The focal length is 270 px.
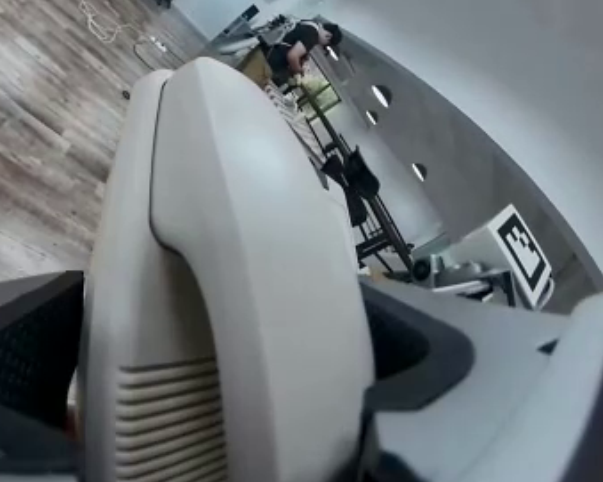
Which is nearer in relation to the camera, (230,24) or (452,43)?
(452,43)

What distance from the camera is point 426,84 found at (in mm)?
2659

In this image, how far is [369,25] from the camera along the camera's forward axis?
3.394 m

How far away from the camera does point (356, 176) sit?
1.705 metres

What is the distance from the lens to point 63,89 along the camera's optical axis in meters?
0.906

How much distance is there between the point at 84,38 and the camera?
1.110m

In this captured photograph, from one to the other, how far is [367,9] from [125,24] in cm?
384.0

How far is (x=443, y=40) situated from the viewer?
8.203 feet

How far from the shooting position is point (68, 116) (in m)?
0.923

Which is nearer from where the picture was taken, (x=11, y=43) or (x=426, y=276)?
(x=426, y=276)

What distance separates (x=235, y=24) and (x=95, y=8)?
3.470m

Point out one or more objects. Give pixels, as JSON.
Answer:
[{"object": "ribbed handset", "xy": [209, 377]}]

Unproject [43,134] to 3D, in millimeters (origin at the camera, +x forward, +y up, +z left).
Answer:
(779, 409, 1150)

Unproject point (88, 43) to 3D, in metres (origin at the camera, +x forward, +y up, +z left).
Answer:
(1.134, 1.345, 1.476)

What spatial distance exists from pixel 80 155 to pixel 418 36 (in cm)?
381.5

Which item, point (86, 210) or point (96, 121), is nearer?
point (86, 210)

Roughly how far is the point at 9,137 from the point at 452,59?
3.711 m

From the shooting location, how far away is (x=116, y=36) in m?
1.461
